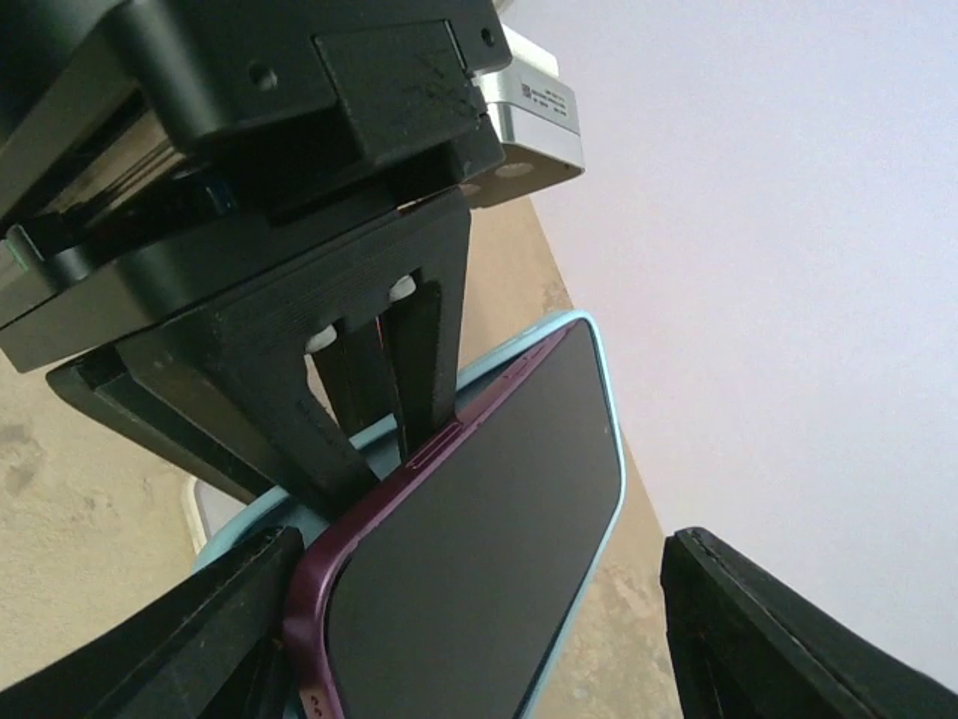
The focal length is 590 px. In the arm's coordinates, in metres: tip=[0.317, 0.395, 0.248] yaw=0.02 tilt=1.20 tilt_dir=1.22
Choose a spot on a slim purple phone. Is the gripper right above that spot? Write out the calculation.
Slim purple phone: pixel (430, 599)
Where the gripper would land: (429, 575)
Offset right in the picture ≈ 0.002 m
Offset up in the picture ≈ -0.003 m
Picture right, in the arm's axes = (cos(yaw), sin(yaw)) = (cos(0.02), sin(0.02)) = (1.000, 0.020)
Picture up, in the arm's axes = (-sin(yaw), cos(yaw)) = (-0.020, 1.000)
Move = offset right × picture right + offset up × picture up = 0.002 × (1.000, 0.020) + (-0.003) × (-0.020, 1.000) = (0.002, -0.003) m
Goal = tip + move = (0.317, 0.395) + (0.002, -0.003) = (0.319, 0.392) m
Distance to move = √(0.002² + (-0.003)²) = 0.004 m
Lined up (within 0.02 m)? 0.004 < 0.02, so yes
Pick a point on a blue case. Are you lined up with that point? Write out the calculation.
Blue case: pixel (274, 510)
Where the gripper would land: (429, 575)
Offset right in the picture ≈ -0.025 m
Offset up in the picture ≈ 0.009 m
Picture right, in the arm's axes = (cos(yaw), sin(yaw)) = (cos(0.02), sin(0.02)) = (1.000, 0.020)
Picture up, in the arm's axes = (-sin(yaw), cos(yaw)) = (-0.020, 1.000)
Move = offset right × picture right + offset up × picture up = -0.025 × (1.000, 0.020) + 0.009 × (-0.020, 1.000) = (-0.025, 0.008) m
Goal = tip + move = (0.317, 0.395) + (-0.025, 0.008) = (0.292, 0.403) m
Distance to move = √((-0.025)² + 0.008²) = 0.026 m
Lined up (within 0.02 m)? 0.026 ≥ 0.02, so no
